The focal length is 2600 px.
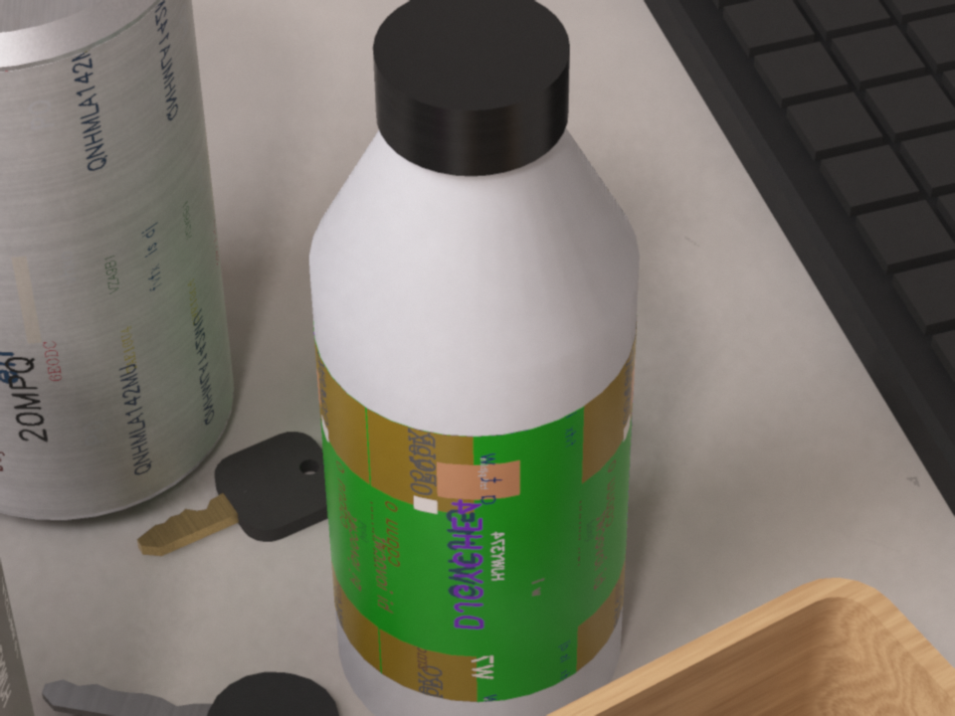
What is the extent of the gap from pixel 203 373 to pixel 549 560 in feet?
0.324

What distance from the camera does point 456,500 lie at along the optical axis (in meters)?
0.429

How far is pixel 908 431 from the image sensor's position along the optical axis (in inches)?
20.77

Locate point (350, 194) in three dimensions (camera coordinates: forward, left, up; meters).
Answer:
(0.415, 0.020, 0.026)

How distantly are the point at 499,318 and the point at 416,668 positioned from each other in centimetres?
8.7

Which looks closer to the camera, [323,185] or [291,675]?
[291,675]

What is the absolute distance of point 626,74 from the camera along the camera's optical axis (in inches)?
24.21

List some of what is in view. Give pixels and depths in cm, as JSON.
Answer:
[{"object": "bottle", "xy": [476, 376], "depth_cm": 40.8}]

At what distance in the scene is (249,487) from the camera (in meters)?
0.519

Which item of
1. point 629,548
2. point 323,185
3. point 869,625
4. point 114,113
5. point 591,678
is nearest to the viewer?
point 869,625

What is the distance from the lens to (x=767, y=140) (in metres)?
0.576

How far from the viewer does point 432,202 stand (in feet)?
1.310

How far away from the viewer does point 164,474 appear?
515mm

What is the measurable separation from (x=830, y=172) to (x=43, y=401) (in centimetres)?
18.1

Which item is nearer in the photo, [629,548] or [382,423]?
[382,423]

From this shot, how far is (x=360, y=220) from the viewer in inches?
16.14

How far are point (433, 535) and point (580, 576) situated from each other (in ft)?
0.103

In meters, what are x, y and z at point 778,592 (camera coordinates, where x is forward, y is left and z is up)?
(0.504, -0.058, -0.045)
